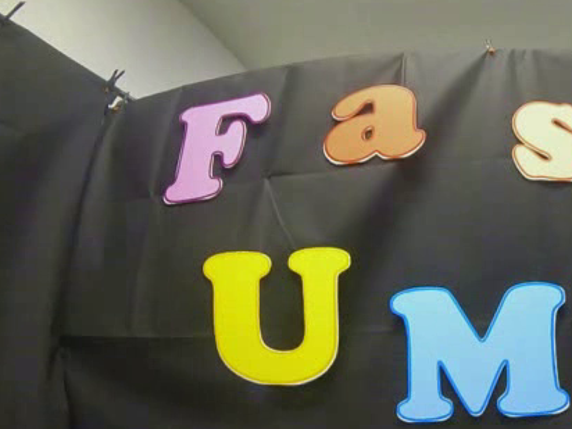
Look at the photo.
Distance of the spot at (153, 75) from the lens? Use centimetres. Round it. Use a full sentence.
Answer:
The depth of the spot at (153, 75) is 207 cm.
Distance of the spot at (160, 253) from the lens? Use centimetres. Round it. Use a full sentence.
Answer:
The depth of the spot at (160, 253) is 107 cm.
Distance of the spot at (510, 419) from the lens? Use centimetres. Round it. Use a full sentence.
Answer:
The depth of the spot at (510, 419) is 66 cm.
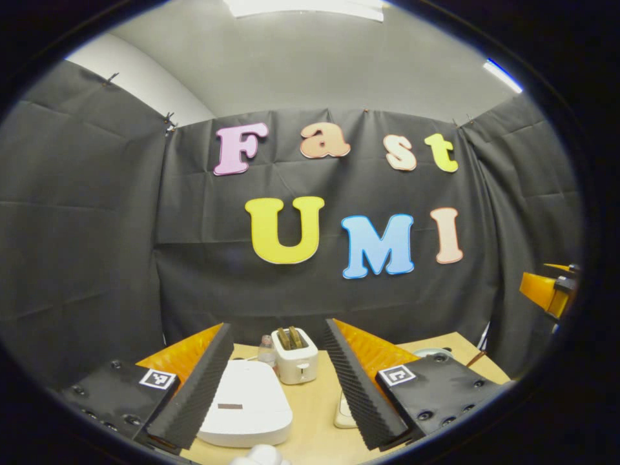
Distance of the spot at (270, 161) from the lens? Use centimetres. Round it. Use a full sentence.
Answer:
The depth of the spot at (270, 161) is 99 cm.
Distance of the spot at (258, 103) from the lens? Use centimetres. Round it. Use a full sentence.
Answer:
The depth of the spot at (258, 103) is 238 cm.
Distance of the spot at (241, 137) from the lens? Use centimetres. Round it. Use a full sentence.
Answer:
The depth of the spot at (241, 137) is 102 cm.
